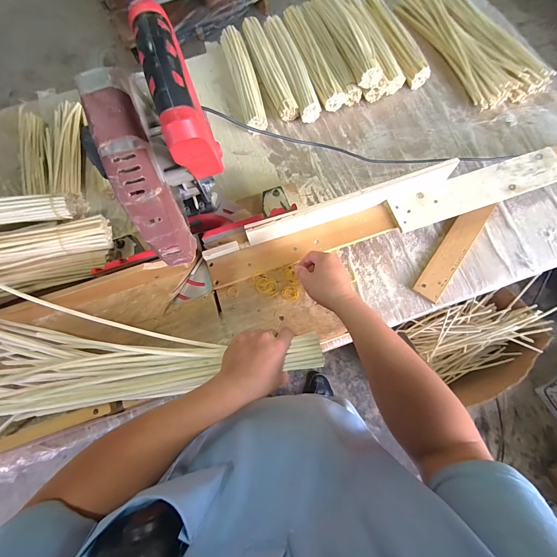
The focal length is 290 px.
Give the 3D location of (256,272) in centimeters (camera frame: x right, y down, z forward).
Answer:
(-4.2, -1.1, 58.0)

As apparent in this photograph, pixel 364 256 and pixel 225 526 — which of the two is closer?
pixel 225 526

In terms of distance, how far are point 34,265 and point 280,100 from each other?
723 millimetres

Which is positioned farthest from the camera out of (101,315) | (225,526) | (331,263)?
(101,315)

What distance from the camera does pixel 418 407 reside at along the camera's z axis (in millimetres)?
357

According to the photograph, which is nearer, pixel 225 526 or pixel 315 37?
pixel 225 526

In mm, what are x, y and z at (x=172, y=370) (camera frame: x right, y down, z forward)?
(-164, 142, 453)

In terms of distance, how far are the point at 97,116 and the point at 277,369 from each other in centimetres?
36.9

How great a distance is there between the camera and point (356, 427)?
1.464ft

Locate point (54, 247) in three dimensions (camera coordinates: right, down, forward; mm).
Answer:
(-465, -64, 611)

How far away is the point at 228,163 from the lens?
81.2 cm

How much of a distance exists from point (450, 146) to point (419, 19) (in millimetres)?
471

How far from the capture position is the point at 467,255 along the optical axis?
27.59 inches

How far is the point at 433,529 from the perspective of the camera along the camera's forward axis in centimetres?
22.8

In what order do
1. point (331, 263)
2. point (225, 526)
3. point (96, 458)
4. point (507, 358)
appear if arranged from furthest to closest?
point (507, 358)
point (331, 263)
point (96, 458)
point (225, 526)

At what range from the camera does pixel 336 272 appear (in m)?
0.47

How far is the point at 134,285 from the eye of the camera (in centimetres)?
58.3

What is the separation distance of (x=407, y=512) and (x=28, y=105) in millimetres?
1222

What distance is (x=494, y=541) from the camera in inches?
8.62

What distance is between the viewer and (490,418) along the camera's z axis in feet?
4.15

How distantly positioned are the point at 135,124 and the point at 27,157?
0.73 m

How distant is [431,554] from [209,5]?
261.4 cm
